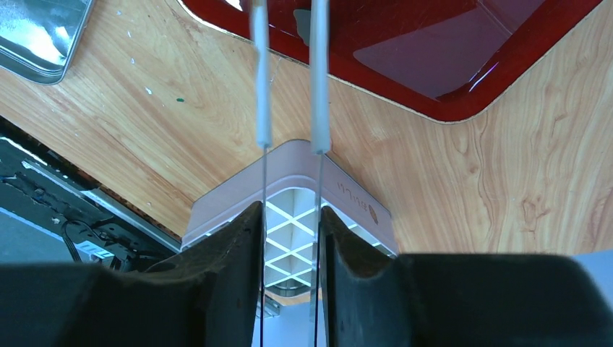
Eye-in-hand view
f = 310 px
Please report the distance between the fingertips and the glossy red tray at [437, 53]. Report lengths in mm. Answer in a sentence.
It's 166 mm.
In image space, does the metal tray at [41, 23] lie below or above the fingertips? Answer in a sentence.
In the photo, the metal tray at [41, 23] is above the fingertips.
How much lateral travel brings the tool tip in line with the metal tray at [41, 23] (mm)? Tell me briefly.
For the metal tray at [41, 23]: 173 mm left.
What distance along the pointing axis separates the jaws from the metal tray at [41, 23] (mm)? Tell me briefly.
About 129 mm along the axis.
